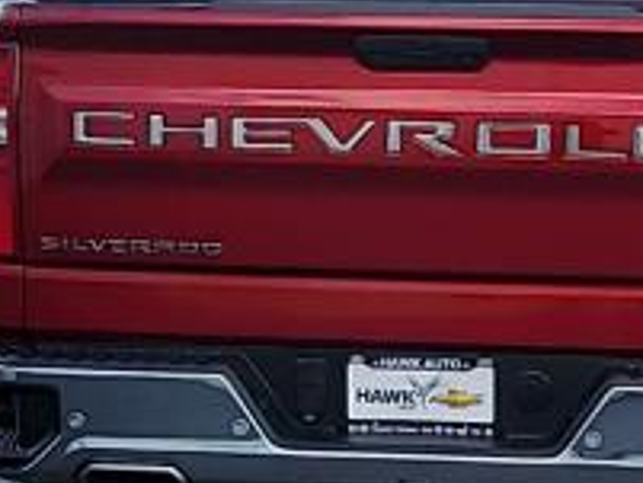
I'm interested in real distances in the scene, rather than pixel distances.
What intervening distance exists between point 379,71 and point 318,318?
56 centimetres

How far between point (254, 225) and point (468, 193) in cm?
48

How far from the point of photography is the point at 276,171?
14.4 feet

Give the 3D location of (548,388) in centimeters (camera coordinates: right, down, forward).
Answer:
(50, 32, 439)

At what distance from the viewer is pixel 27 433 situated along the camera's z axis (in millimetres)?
4642

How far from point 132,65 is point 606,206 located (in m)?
1.07

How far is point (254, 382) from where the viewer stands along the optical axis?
14.8ft

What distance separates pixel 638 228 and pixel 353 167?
2.05ft

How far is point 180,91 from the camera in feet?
14.4

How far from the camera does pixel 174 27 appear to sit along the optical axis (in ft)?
14.4

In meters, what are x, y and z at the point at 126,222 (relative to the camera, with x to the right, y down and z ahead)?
(-0.43, -0.04, 4.49)

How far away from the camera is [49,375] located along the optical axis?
4537 millimetres

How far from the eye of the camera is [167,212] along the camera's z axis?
446 centimetres

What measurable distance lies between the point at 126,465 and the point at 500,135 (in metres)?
1.13

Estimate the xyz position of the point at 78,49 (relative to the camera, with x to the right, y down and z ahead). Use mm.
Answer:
(-529, -419, 4428)

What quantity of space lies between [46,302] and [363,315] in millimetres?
725

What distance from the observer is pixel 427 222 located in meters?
4.35

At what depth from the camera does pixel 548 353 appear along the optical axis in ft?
14.3
